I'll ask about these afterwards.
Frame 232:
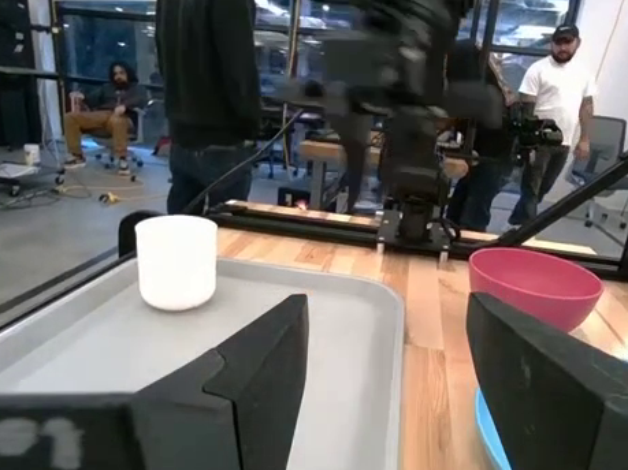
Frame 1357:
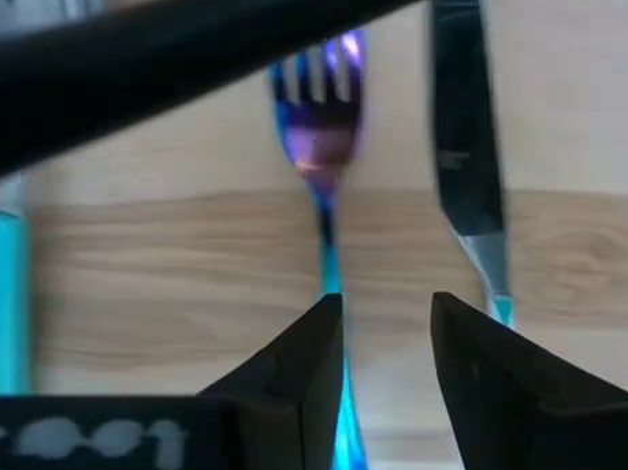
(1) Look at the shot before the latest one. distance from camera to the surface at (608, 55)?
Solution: 3490 mm
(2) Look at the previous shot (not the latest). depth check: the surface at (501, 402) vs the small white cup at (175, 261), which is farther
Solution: The small white cup at (175, 261)
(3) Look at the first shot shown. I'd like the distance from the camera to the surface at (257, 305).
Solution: 535 mm
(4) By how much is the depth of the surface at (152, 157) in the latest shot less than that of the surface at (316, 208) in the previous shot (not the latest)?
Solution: 2169 mm
